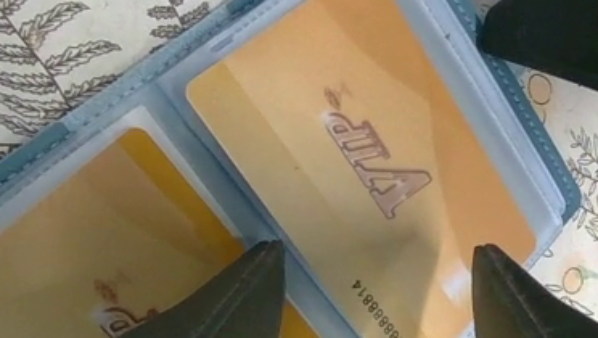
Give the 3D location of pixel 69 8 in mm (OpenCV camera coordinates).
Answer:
(-45, -32, 144)

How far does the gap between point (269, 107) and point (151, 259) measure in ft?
0.13

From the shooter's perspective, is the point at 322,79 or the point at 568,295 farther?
the point at 568,295

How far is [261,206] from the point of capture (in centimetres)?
14.7

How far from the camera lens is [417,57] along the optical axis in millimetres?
166

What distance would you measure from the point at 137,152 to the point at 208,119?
1.5cm

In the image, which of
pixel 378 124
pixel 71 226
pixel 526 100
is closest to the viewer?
pixel 71 226

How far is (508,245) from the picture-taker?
6.98 inches

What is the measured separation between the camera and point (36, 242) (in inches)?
5.27

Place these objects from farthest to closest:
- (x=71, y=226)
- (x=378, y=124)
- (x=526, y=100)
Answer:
1. (x=526, y=100)
2. (x=378, y=124)
3. (x=71, y=226)

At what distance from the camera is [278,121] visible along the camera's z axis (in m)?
0.15

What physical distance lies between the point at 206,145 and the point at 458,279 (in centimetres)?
7.0

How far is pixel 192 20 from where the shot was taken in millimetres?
154

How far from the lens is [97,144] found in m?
0.14

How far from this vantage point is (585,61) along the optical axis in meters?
0.16

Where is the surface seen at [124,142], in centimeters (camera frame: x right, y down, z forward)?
(-3.4, -0.5, 14.2)

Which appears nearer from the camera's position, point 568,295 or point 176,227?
point 176,227

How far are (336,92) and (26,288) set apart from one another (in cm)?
7.2

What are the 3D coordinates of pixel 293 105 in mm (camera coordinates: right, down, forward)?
(-1, -14, 149)

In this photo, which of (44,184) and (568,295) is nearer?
(44,184)

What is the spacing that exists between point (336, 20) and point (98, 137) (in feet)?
0.19

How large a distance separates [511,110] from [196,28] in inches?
3.40

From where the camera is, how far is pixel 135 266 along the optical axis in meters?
0.14
